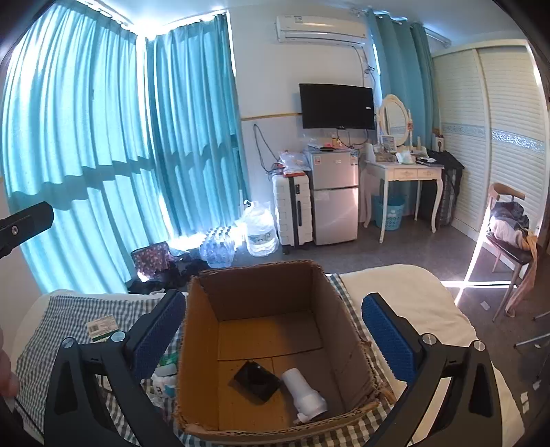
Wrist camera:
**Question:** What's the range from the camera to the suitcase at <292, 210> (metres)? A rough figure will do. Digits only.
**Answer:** 1.7

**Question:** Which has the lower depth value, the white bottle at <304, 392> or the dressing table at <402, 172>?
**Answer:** white bottle

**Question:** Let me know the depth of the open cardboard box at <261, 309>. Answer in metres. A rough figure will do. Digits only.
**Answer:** 0.4

